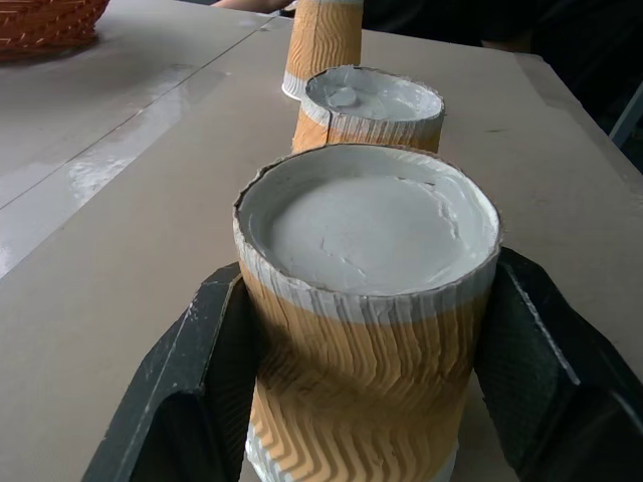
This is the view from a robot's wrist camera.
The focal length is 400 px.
What's the distance from my viewpoint to the spot at column 448, row 397? A rough figure will do.
Estimated at 3 inches.

the spot at column 541, row 103 or the spot at column 299, row 233 nearer to camera
It's the spot at column 299, row 233.

the spot at column 325, row 204 further from lens than the spot at column 338, row 81
Nope.

Would you say the spot at column 303, row 368 lies more than 4 inches from where the camera is?
Nope.

How much distance separates the camera from the spot at column 266, row 209? A rough figure will do.
Close to 3 inches.

